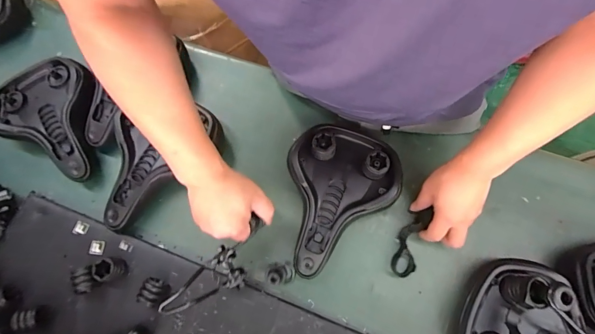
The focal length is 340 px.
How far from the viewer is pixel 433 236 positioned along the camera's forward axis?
53.5cm

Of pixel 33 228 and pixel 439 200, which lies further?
pixel 33 228

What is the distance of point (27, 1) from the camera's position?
763mm

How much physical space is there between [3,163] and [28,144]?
0.184 ft

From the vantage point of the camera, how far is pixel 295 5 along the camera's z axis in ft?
0.829

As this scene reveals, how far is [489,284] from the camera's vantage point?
501 millimetres

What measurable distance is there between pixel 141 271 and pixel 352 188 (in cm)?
37.5

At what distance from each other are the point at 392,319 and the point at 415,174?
9.82 inches

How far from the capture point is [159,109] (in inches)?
14.88

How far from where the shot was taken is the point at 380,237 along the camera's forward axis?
583 millimetres

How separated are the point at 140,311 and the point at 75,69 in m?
0.450

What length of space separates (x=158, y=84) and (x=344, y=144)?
12.15 inches

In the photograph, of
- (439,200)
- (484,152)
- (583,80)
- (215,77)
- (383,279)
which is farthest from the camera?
(215,77)

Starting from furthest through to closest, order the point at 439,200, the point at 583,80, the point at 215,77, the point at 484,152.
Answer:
the point at 215,77
the point at 439,200
the point at 484,152
the point at 583,80

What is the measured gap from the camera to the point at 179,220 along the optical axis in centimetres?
60.6

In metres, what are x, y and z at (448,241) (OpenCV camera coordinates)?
(0.235, 0.115, 0.531)

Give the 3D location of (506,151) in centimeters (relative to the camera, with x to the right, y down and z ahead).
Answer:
(25.4, -1.9, 41.1)

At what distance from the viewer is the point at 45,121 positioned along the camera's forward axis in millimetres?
626

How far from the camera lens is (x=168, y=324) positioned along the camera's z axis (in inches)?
21.46

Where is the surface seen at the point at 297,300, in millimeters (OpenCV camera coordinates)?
(1, 215, 559)

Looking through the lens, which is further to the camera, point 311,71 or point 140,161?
point 140,161

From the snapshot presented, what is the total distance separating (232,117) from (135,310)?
1.215 feet

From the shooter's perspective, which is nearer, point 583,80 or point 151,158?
point 583,80
